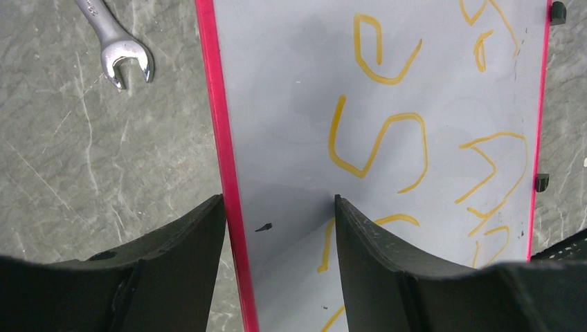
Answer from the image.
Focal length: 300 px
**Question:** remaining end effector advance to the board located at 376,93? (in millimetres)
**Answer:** 52 millimetres.

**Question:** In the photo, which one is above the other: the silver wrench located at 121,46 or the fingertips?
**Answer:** In the photo, the silver wrench located at 121,46 is above the fingertips.

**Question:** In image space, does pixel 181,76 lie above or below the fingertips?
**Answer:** Pixel 181,76 appears above the fingertips in the picture.

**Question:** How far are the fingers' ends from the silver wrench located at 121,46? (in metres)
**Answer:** I estimate 0.221 metres.

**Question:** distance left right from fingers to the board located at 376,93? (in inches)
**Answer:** For the board located at 376,93: 2.0 inches right.

